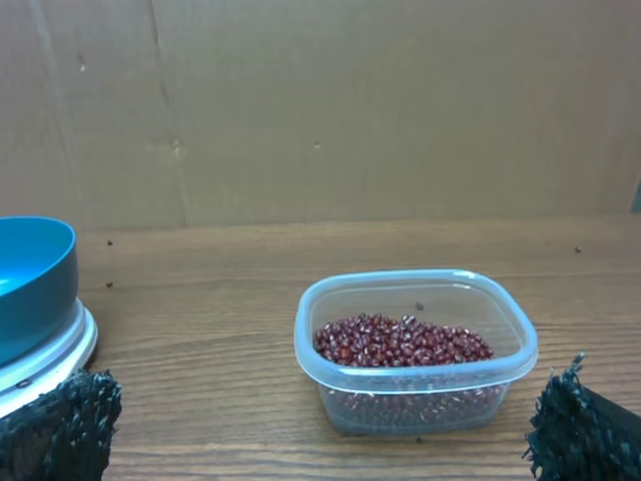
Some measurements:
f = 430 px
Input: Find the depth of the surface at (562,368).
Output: About 34.8 centimetres from the camera.
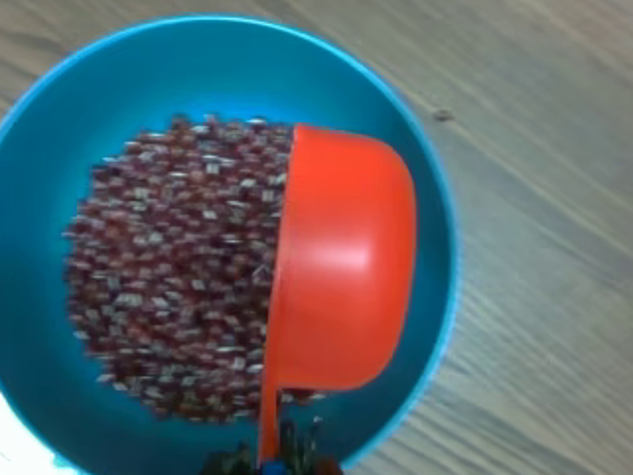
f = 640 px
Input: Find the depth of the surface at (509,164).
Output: About 33.5 centimetres from the camera.
